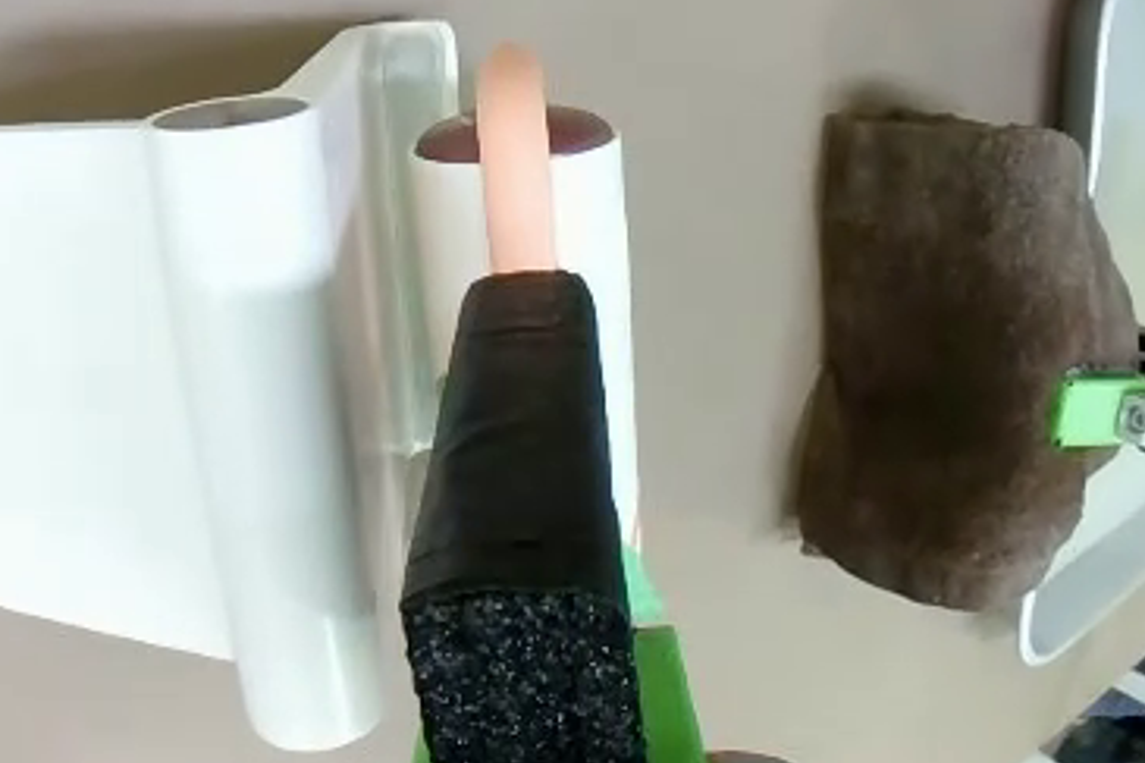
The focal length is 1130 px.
need width of the roll near (239, 167)
Answer in cm. Number only. 2.4
Depth to the roll near (239, 167), please. Answer in cm. Number only. 14.9
how far is it the brown cloth near (970, 284) to the roll near (239, 167)
Answer in cm. Number only. 25.9
